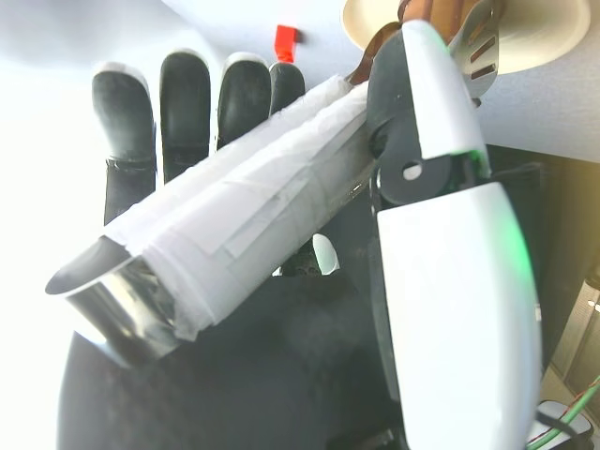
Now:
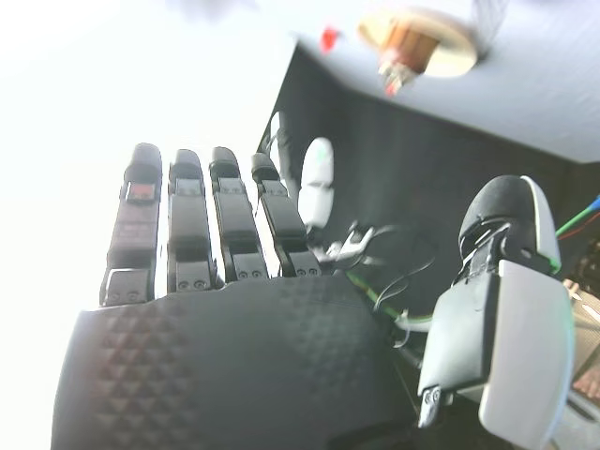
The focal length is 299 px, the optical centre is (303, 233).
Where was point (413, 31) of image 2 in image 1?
out of view
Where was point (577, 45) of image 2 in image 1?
out of view
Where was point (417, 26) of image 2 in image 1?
out of view
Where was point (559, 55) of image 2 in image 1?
out of view
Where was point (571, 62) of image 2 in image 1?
out of view
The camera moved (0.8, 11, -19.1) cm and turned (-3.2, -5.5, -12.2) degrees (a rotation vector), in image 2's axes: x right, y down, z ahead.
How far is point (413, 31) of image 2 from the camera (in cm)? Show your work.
Match in image 1: out of view, so can't triangulate
Depth ≈ 32.2 cm
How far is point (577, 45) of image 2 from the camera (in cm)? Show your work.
Match in image 1: out of view, so can't triangulate
Depth ≈ 24.8 cm
